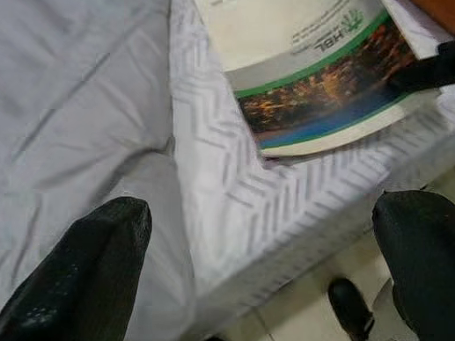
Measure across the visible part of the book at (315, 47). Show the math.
Actual size: about 20.6 cm
Edges: (232, 86), (389, 14)
Size in pixels = sqrt((389 - 232)^2 + (86 - 14)^2) = 173 px
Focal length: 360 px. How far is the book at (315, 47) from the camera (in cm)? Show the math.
Depth = focal length * actual size / size in pixels = 360 * 20.6 / 173 = 42.9 cm
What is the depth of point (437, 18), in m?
0.44
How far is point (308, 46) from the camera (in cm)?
42.4
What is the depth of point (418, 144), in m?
0.40
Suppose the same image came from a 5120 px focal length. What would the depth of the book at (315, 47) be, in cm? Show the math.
Depth = focal length * actual size / size in pixels = 5120 * 20.6 / 173 = 609.7 cm
